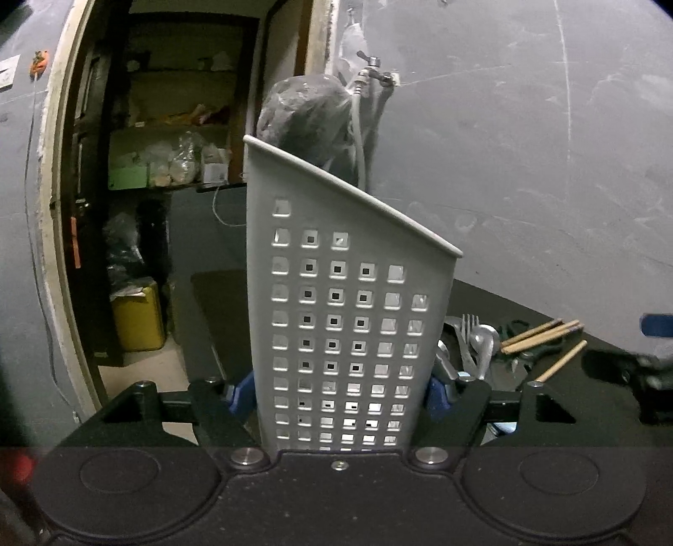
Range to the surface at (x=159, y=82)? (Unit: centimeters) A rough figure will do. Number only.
134
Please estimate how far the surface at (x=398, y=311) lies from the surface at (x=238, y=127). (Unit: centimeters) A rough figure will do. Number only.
189
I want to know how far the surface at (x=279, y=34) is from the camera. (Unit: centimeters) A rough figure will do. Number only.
124
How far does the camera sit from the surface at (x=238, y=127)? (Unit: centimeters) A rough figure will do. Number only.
163
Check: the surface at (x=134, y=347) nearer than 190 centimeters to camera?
yep
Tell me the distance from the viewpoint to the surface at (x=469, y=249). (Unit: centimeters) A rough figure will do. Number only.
59
